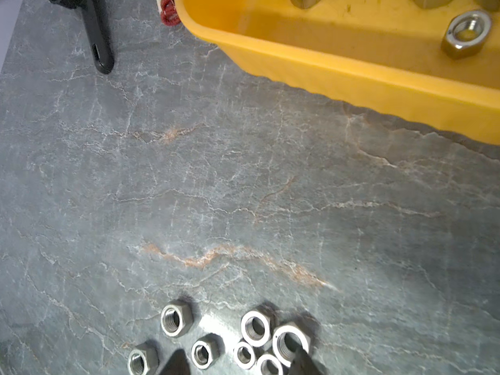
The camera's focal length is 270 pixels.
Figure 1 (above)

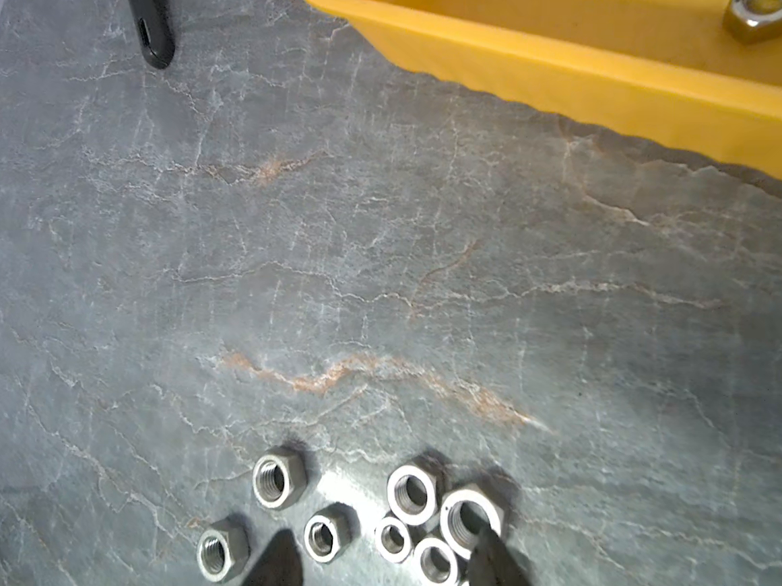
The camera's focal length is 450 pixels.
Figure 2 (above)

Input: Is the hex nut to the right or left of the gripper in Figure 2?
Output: left
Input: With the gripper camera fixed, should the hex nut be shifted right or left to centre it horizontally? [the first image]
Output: right
